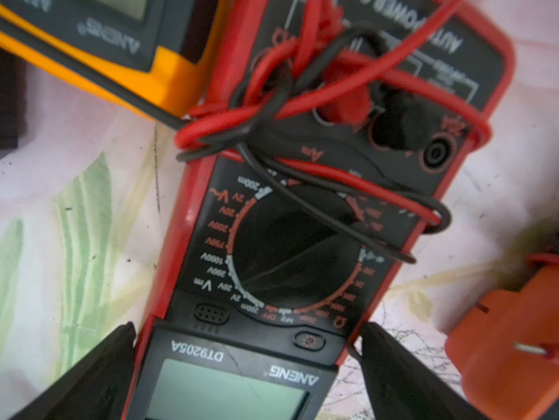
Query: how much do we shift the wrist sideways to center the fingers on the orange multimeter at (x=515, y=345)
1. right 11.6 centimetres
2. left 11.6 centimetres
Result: 1.
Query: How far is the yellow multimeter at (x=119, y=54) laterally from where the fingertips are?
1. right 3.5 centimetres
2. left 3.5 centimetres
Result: 2.
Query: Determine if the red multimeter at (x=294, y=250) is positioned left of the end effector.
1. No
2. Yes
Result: 1.
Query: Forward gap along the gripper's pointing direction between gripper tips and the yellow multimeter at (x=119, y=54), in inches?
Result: 0.5 inches
